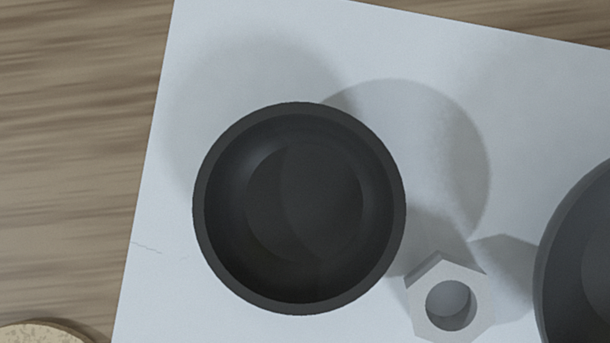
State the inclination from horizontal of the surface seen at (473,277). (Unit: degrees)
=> about 0°
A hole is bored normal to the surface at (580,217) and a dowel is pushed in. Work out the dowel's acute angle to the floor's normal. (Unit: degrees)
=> about 36°
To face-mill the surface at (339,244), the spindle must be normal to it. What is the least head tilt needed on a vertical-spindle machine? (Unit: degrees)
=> about 1°
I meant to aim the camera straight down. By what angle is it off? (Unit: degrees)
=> about 8°
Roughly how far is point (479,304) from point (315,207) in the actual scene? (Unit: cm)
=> about 8 cm
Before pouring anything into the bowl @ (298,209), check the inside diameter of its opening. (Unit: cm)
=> about 7 cm
